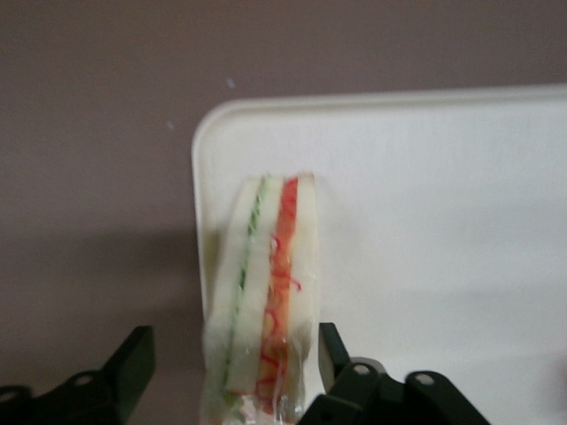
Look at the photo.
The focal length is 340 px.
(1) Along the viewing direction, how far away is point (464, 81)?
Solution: 9.6 inches
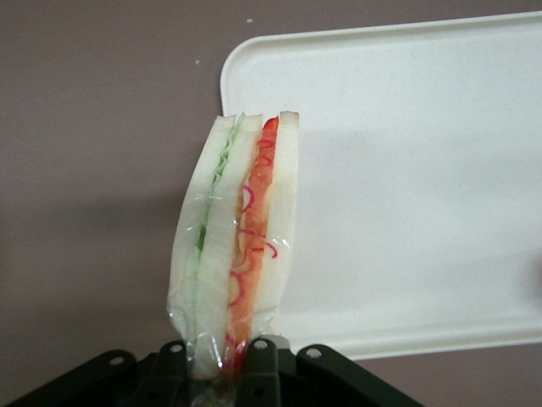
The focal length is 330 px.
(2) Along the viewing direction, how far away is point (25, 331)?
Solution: 11.4 inches
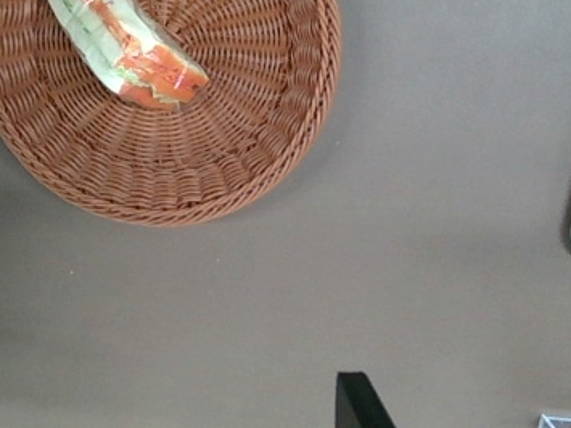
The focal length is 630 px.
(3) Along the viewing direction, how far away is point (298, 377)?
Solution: 25.2 inches
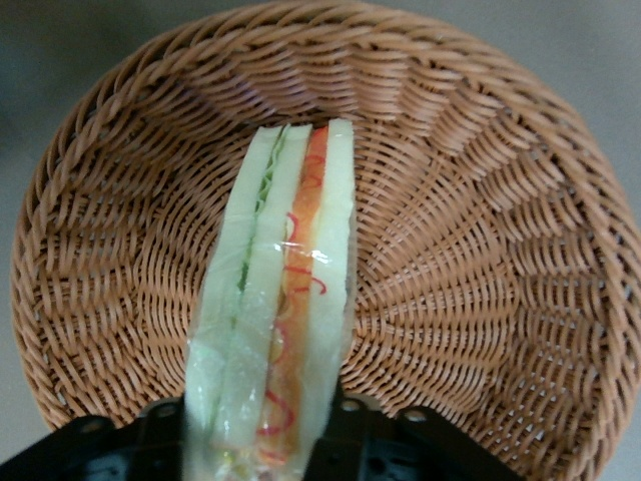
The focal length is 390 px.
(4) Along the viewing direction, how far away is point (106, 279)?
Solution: 8.3 inches
